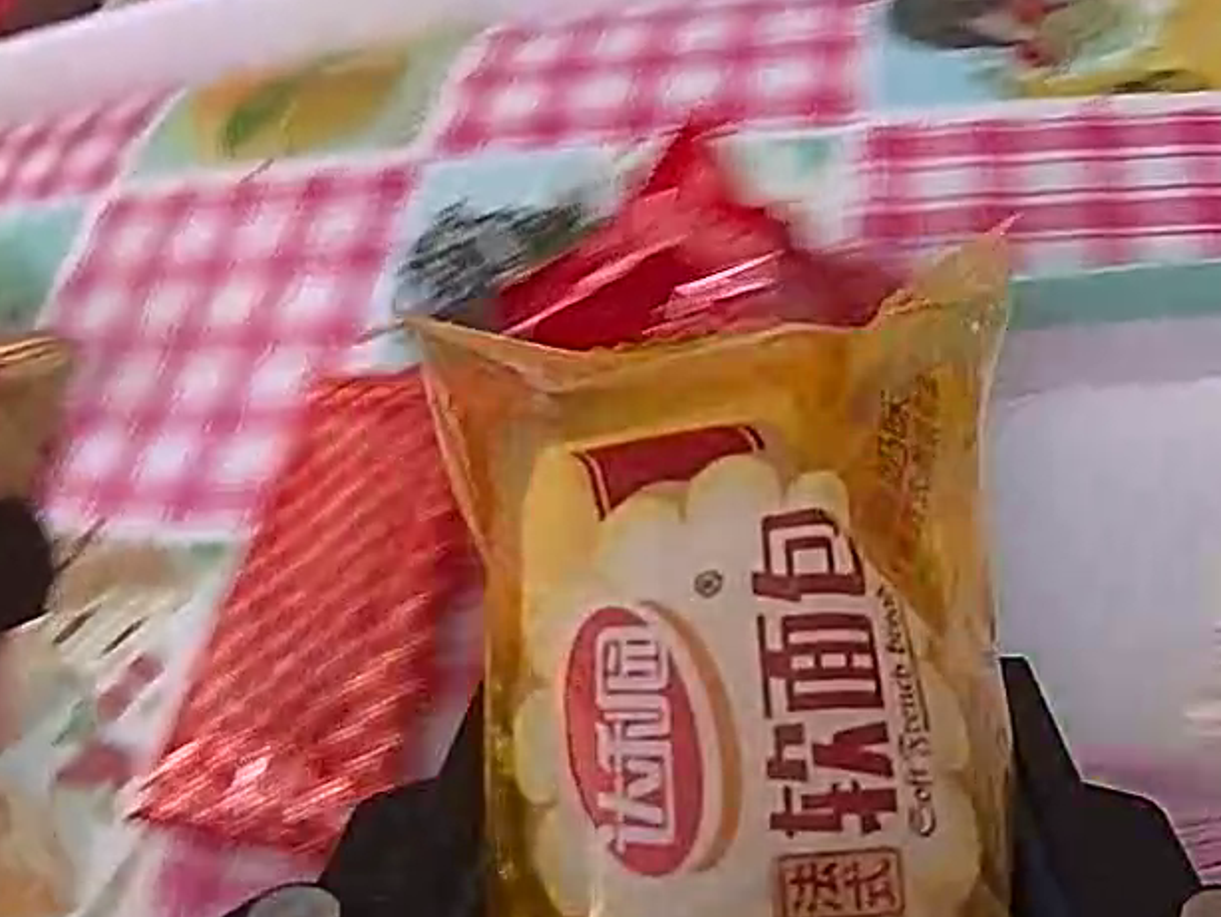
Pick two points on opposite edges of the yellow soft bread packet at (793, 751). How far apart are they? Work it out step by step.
Actual size ≈ 4.2 cm
Endpoints: (489, 788), (1004, 726)
Size in pixels = √((1004 − 489)² + (788 − 726)²) = 519 px
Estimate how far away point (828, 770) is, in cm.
8.8
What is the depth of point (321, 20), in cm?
42.5
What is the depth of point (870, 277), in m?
0.252
